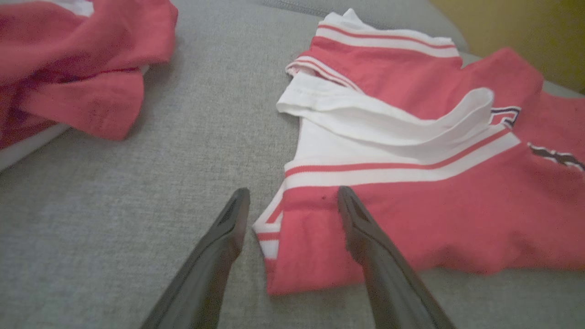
Work out how far the spot at pixel (533, 15) is from the camera's viewpoint. No need to be exact. about 44cm
Work out how far the spot at pixel (284, 207) is from the camera's viewpoint. No need to be exact. about 11cm
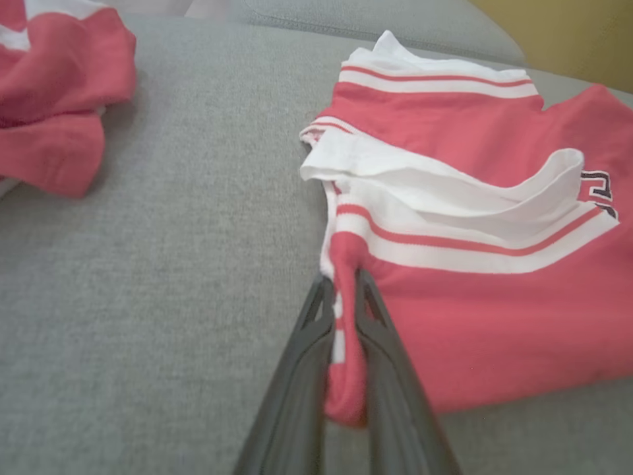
Work out how far the spot at pixel (127, 199) is from the camera's viewpoint. No need to be exact. about 15cm
Work out how far the spot at pixel (41, 314) is from the camera's viewpoint. No need to be exact. about 12cm
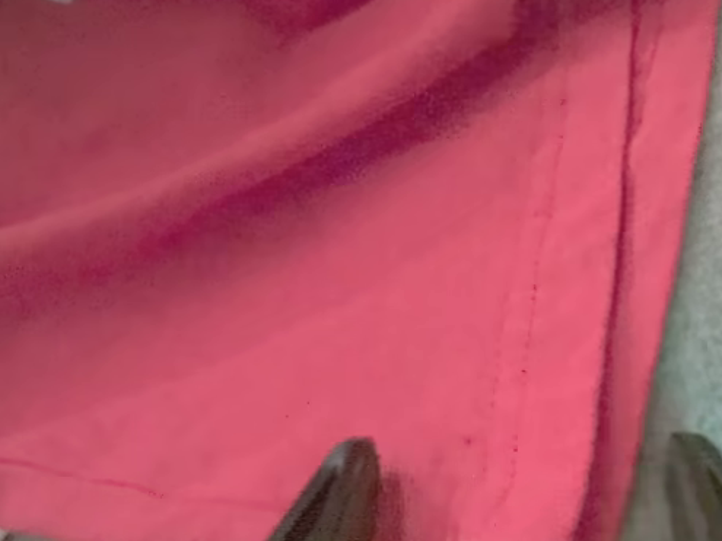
Work out how far the spot at pixel (643, 398) is from the camera's viewpoint. No need to be exact. about 10cm
Work out how far the spot at pixel (353, 506) is from the camera's viewpoint. No need to be exact. about 9cm
